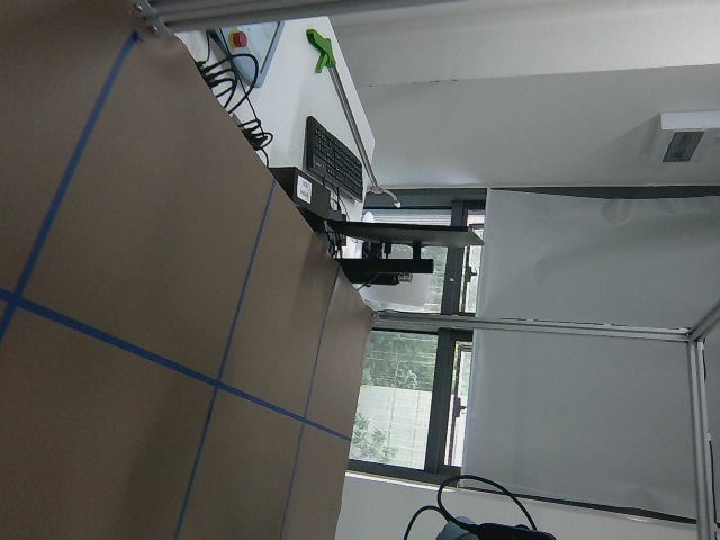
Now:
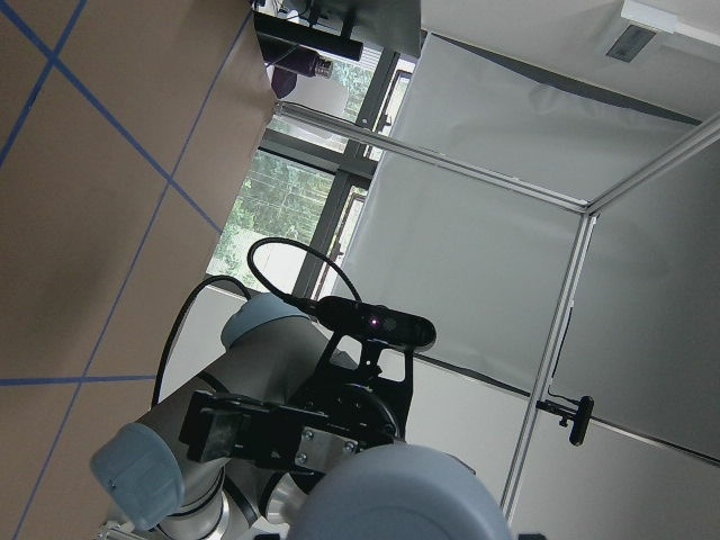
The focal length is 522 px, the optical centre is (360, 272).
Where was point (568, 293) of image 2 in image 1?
[701, 426]
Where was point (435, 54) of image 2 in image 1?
[500, 204]
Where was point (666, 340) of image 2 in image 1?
out of view
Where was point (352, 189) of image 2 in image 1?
[457, 343]
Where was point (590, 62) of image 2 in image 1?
[650, 169]
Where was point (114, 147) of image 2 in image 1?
[262, 419]
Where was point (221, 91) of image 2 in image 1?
[328, 332]
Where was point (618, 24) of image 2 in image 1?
[663, 135]
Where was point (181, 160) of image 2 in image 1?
[310, 399]
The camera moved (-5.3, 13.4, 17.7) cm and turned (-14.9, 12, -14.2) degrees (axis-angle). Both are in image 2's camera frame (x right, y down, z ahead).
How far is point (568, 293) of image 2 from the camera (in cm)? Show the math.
In image 1: (701, 426)
Lens distortion: small
Without the rotation = (701, 426) rotated by (14.9, -12, 14.2) degrees = (525, 334)
Shift in x = 525 - 568 = -43 px
Pixels from centre = 525 - 360 = 165 px
Depth = (focal length * move right - pixels from centre * move ahead) / shift = (522 * (-5.3) - 165 * 17.7) / (-43) = (-2766.6 - 2920.5) / (-43) = -5687.1 / (-43) = 132.3 cm
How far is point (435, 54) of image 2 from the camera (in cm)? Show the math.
In image 1: (500, 204)
Lens distortion: small
Without the rotation = (500, 204) rotated by (14.9, -12, 14.2) degrees = (423, 89)
Shift in y = 89 - 54 = 35 px
Pixels from centre = 89 - 272 = -183 px
Depth = (focal length * move down - pixels from centre * move ahead) / shift = (522 * 13.4 - (-183) * 17.7) / 35 = (6994.8 - (-3239.1)) / 35 = 10233.9 / 35 = 292.4 cm
